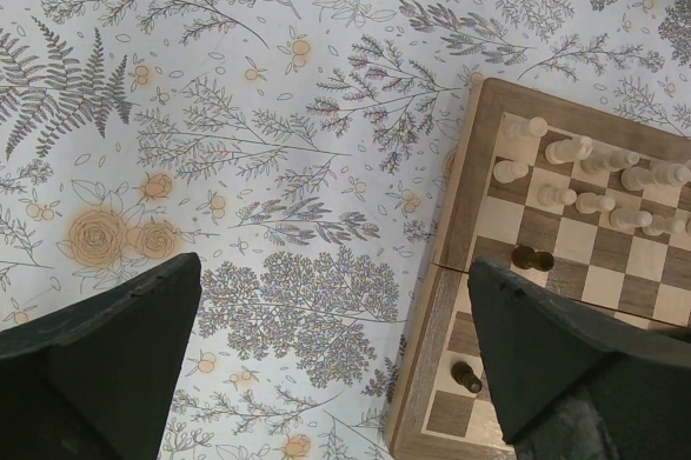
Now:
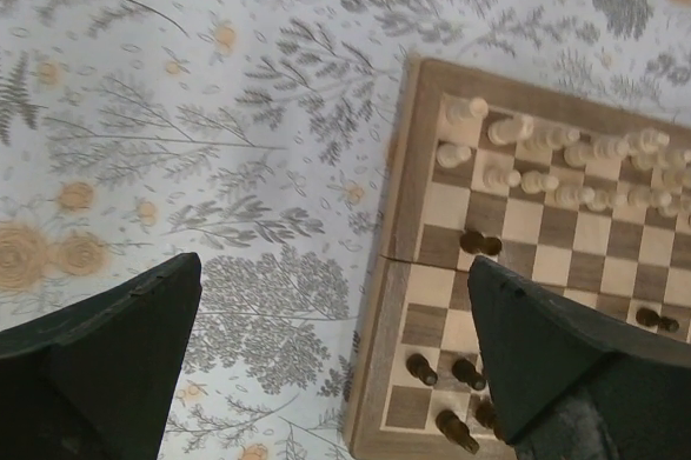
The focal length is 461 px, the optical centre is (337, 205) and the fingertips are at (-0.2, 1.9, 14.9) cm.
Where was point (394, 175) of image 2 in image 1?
[451, 187]
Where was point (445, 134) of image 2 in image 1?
[503, 151]
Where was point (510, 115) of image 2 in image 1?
[568, 136]
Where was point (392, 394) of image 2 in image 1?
[435, 399]
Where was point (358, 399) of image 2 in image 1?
[401, 401]
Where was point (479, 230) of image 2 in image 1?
[531, 246]
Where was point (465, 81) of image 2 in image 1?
[525, 101]
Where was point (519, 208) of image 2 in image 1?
[573, 228]
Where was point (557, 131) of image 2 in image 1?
[616, 154]
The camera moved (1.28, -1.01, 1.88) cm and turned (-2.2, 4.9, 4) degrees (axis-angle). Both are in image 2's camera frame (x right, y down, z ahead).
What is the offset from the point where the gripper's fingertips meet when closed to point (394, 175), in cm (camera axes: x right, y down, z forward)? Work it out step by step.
Match in image 1: (451, 187)
Lens distortion: small
With the camera's turn undone = (451, 187) rotated by (2.2, -4.9, -4) degrees = (408, 163)
Shift in x = 408 − 394 = 14 px
Pixels from centre = 408 − 337 = 71 px
Depth = (focal length × move right − pixels from centre × move ahead) / shift = (461 × 1.28 − 71 × 1.88) / 14 = (590.08 − 133.48) / 14 = 456.6 / 14 = 32.6 cm
Right of the camera = (x − centre x) × depth / focal length = (394 − 337) × 32.6 / 461 = 4.0 cm
Down from the camera = (y − centre y) × depth / focal length = (175 − 205) × 32.6 / 461 = -2.1 cm
From the fingertips = (right, down, depth) − fingertips = (4.0, -2.1, 32.6) − (-0.2, 1.9, 14.9) = (4.2, -4.0, 17.7) cm
Would the fingertips close on that exact spot? no
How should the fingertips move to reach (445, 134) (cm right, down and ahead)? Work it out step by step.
Match in image 1: (503, 151)
Lens distortion: small
With the camera's turn undone = (503, 151) rotated by (2.2, -4.9, -4) degrees = (456, 125)
Shift in x = 456 − 445 = 11 px
Pixels from centre = 456 − 337 = 119 px
Depth = (focal length × move right − pixels from centre × move ahead) / shift = (461 × 1.28 − 119 × 1.88) / 11 = (590.08 − 223.72) / 11 = 366.36 / 11 = 33.3 cm
Right of the camera = (x − centre x) × depth / focal length = (445 − 337) × 33.3 / 461 = 7.8 cm
Down from the camera = (y − centre y) × depth / focal length = (134 − 205) × 33.3 / 461 = -5.1 cm
From the fingertips = (right, down, depth) − fingertips = (7.8, -5.1, 33.3) − (-0.2, 1.9, 14.9) = (8.0, -7.0, 18.4) cm
Would the fingertips close on that exact spot? no
